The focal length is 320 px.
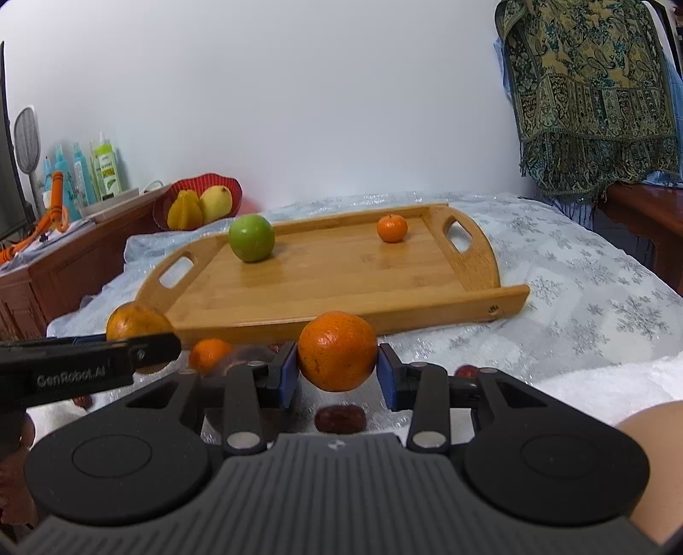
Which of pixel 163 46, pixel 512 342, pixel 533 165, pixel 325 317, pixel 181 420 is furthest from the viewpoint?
pixel 163 46

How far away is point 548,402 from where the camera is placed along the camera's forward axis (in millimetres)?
63

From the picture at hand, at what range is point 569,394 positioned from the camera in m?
0.131

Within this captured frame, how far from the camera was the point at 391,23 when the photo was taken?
585 mm

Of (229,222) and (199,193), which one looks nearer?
(229,222)

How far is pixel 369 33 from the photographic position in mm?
602

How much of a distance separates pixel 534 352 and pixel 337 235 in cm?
29.4

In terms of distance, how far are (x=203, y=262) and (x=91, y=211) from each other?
408 millimetres

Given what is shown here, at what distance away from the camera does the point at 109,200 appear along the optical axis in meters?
0.559

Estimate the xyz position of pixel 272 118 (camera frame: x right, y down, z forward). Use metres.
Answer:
(-0.164, -0.385, 0.716)

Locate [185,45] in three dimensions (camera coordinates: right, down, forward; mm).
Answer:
(-418, -620, 630)

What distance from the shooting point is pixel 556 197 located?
1.843 feet

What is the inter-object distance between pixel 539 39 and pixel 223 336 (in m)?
0.856

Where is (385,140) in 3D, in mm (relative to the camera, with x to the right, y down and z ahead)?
(114, -319, 719)

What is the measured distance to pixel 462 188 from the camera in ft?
2.455

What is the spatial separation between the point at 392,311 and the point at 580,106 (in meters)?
0.730

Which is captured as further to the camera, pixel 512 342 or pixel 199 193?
pixel 199 193

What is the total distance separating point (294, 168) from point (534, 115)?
61.4 centimetres

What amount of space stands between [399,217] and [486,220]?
0.166 m

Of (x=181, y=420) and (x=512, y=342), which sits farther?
(x=512, y=342)

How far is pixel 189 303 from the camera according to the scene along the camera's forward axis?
32.0cm

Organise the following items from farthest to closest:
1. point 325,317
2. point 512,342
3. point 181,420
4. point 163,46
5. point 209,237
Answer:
point 163,46 > point 209,237 > point 512,342 > point 325,317 > point 181,420

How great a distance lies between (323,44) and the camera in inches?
24.58
